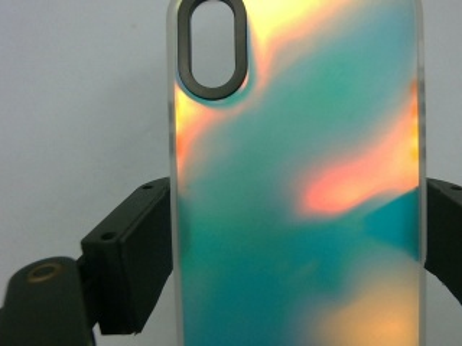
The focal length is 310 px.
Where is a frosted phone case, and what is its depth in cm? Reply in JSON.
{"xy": [298, 192], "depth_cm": 7.9}
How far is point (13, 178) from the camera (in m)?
0.155
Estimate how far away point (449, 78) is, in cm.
18.0
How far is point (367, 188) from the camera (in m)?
0.079
